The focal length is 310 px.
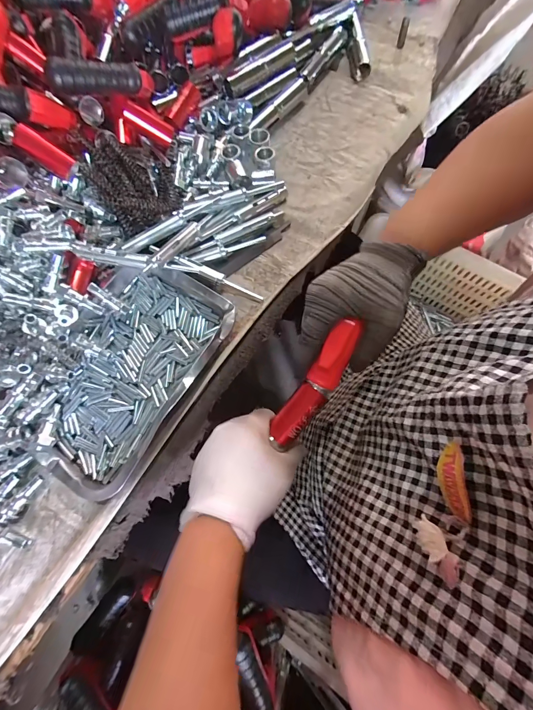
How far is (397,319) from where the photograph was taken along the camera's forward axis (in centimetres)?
25.6

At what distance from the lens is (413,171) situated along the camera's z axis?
62.2 centimetres

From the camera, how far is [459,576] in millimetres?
155

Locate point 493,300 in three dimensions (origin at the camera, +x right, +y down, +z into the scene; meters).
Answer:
(0.600, -0.144, 0.826)

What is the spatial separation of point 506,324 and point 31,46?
65.6cm

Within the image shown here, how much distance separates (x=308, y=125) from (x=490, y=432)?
0.534 meters

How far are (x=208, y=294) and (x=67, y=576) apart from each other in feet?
1.064

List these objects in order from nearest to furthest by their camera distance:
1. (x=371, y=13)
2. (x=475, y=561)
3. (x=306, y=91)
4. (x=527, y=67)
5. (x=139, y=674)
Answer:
1. (x=475, y=561)
2. (x=139, y=674)
3. (x=306, y=91)
4. (x=371, y=13)
5. (x=527, y=67)

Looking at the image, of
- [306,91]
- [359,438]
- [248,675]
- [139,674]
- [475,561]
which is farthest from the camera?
[306,91]

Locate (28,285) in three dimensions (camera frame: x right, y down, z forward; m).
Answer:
(-0.274, -0.081, 0.361)

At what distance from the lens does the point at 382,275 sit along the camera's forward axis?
0.253m

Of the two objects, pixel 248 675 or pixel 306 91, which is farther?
pixel 306 91

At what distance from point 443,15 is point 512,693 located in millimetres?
910

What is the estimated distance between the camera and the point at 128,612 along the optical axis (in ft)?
1.648

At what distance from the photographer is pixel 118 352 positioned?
38.1 centimetres

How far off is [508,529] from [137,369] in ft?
1.179

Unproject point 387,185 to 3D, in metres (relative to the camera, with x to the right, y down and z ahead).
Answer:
(0.279, -0.389, 0.720)

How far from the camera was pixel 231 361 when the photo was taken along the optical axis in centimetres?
37.8

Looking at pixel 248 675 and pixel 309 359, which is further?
pixel 248 675

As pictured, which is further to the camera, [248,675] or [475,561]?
[248,675]

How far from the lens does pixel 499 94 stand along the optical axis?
2.436ft

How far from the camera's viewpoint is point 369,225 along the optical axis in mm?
837

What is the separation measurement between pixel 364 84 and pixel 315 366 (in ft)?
1.763
